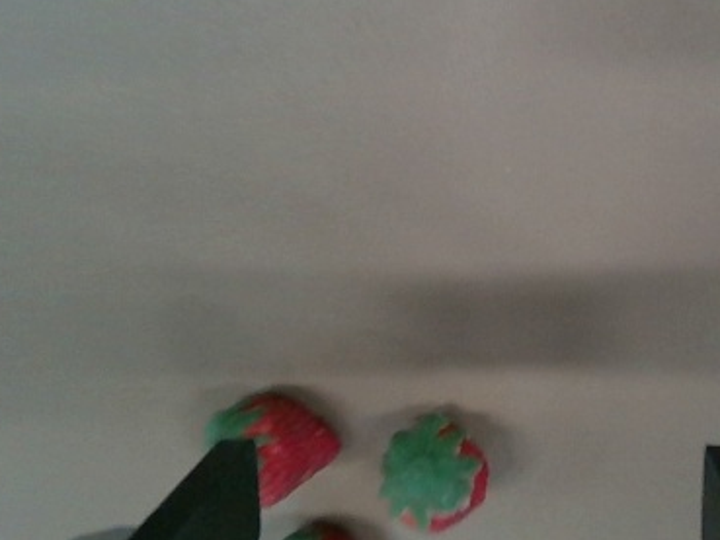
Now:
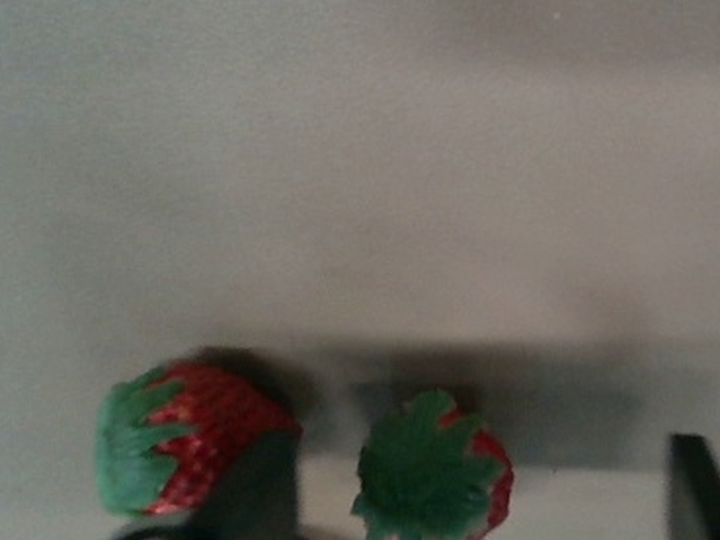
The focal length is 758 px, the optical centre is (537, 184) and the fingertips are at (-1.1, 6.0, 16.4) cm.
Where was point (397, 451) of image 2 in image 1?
[407, 455]
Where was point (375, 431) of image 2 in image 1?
[394, 442]
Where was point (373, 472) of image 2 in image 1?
[391, 470]
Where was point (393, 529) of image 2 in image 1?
[406, 510]
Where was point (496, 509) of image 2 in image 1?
[478, 491]
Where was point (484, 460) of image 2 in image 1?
[467, 459]
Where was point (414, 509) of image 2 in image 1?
[419, 496]
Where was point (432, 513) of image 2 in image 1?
[432, 499]
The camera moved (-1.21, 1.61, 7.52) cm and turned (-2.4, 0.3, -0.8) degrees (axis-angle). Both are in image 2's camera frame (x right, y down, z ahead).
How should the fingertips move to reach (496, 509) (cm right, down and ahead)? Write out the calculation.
In image 1: (478, 491)
Lens distortion: small
Without the rotation = (478, 491) rotated by (2.4, -0.3, 0.8) degrees = (471, 454)
Parallax in y = 454 - 509 = -55 px
Pixels from centre = 454 - 184 = 270 px
Depth = (focal length · move down - pixels from centre · move ahead) / parallax = (758 · 1.61 - 270 · 7.52) / (-55) = (1220.38 - 2030.4) / (-55) = -810.02 / (-55) = 14.7 cm
Right of the camera = (x - centre x) · depth / focal length = (496 - 537) · 14.7 / 758 = -0.8 cm
Down from the camera = (y - centre y) · depth / focal length = (509 - 184) · 14.7 / 758 = 6.3 cm
Offset = (right, down, depth) - fingertips = (-0.8, 6.3, 14.7) - (-1.1, 6.0, 16.4) = (0.3, 0.3, -1.7) cm
Would the fingertips close on that exact spot? yes
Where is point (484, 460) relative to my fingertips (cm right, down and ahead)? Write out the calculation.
In image 1: (467, 459)
Lens distortion: small
Without the rotation = (467, 459) rotated by (2.4, -0.3, 0.8) degrees = (460, 423)
Parallax in y = 423 - 460 = -37 px
Pixels from centre = 423 - 184 = 239 px
Depth = (focal length · move down - pixels from centre · move ahead) / parallax = (758 · 1.61 - 239 · 7.52) / (-37) = (1220.38 - 1797.28) / (-37) = -576.9 / (-37) = 15.6 cm
Right of the camera = (x - centre x) · depth / focal length = (484 - 537) · 15.6 / 758 = -1.1 cm
Down from the camera = (y - centre y) · depth / focal length = (460 - 184) · 15.6 / 758 = 5.7 cm
Offset = (right, down, depth) - fingertips = (-1.1, 5.7, 15.6) - (-1.1, 6.0, 16.4) = (0.0, -0.3, -0.8) cm
Would the fingertips close on that exact spot? yes
